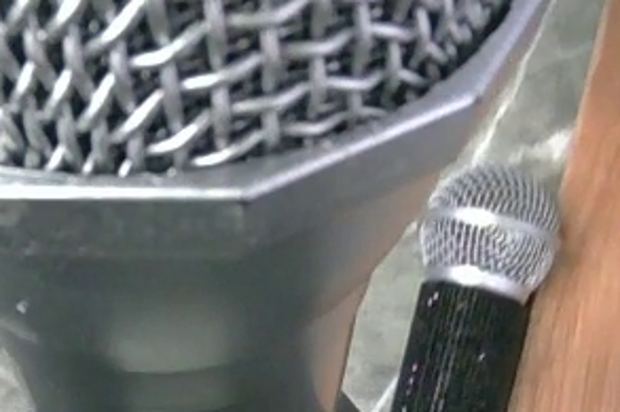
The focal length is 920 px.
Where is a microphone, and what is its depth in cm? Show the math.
Location: (491, 227)
Endpoints: (416, 314), (524, 346)
Size in pixels = sqrt((524 - 416)^2 + (346 - 314)^2) = 113 px
Real size ≈ 3.9 cm
Distance from the camera = focal length * real size / size in pixels = 920 * 3.9 / 113 = 31.8 cm
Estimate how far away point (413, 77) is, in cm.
6.1
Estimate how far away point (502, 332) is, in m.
0.32
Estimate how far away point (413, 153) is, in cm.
6.3
